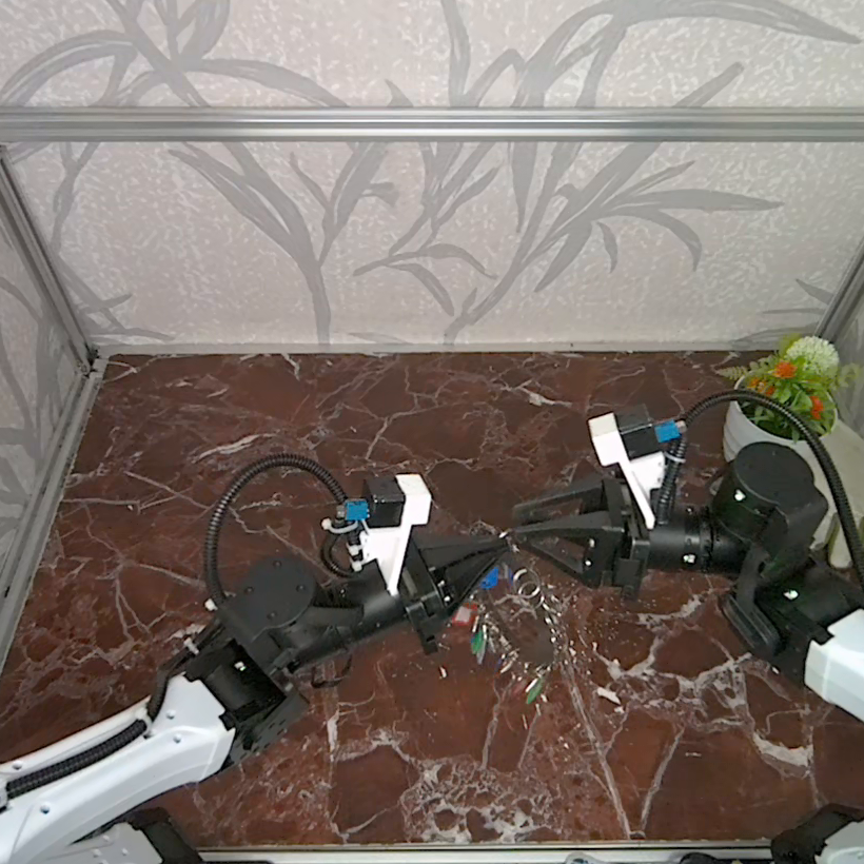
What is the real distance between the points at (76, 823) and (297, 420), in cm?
72.0
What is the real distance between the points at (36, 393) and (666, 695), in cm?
96.3
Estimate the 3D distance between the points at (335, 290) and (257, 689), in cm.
73.6
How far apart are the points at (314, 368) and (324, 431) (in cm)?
13.5
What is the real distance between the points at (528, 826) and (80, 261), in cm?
95.9
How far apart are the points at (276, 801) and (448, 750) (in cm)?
18.9
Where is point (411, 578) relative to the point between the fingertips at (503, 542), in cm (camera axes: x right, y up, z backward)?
-7.7, -2.1, 5.2
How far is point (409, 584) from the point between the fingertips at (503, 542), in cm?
9.7
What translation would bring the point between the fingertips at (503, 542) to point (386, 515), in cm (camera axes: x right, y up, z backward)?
-9.6, 3.2, 7.8
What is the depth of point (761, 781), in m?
0.834
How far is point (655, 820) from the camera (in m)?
0.805
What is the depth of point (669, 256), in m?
1.159
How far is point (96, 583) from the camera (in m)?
0.982
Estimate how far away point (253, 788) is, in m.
0.823
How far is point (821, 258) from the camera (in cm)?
116.6
